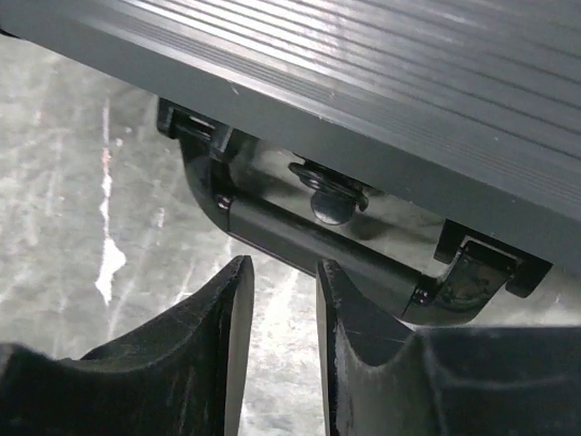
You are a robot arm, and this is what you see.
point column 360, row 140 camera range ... 12 cm
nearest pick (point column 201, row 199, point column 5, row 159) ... point column 201, row 199
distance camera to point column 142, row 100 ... 25 cm
